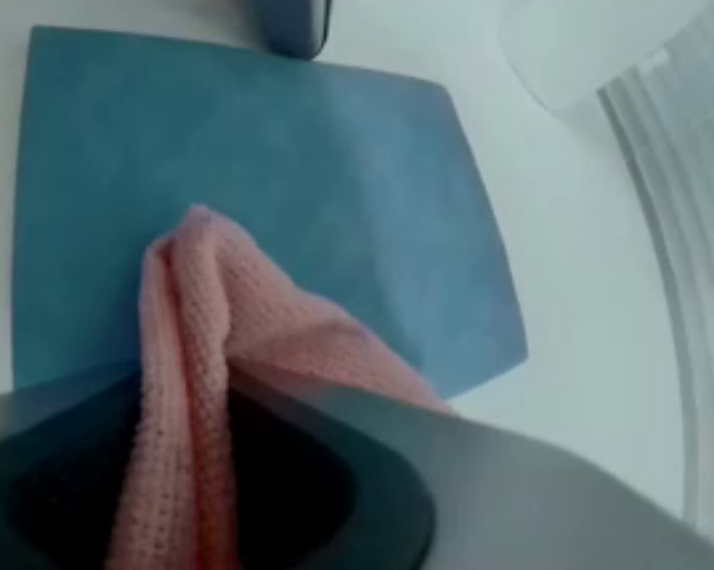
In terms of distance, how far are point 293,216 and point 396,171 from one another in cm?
6.2

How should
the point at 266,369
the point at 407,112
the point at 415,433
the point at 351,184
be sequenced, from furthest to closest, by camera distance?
the point at 407,112 → the point at 351,184 → the point at 266,369 → the point at 415,433

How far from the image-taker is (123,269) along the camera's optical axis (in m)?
0.10

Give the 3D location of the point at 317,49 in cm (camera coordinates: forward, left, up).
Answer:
(16.0, 1.2, 10.3)

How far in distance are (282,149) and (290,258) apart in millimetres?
43

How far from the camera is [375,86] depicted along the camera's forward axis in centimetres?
18.9

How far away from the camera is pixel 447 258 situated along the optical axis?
19.2 centimetres

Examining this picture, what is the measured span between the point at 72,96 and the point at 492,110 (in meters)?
0.27

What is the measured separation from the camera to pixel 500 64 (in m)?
0.31

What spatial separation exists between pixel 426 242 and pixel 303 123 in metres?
0.07

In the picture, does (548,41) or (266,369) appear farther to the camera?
(548,41)

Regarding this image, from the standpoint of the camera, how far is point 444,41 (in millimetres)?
263

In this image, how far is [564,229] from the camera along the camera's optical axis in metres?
0.30

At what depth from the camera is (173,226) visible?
116 millimetres

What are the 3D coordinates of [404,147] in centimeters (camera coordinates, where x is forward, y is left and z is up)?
(19.1, -2.5, 6.3)

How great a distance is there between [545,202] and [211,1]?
25.1 cm

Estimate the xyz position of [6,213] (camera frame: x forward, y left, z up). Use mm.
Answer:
(88, 102, 16)

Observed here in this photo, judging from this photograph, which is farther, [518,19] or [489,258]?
[518,19]

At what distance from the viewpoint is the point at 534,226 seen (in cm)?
27.0

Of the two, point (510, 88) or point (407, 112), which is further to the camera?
point (510, 88)

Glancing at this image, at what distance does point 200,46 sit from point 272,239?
8.3 centimetres

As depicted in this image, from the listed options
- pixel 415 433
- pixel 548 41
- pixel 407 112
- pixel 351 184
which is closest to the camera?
pixel 415 433

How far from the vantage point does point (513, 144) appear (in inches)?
11.05
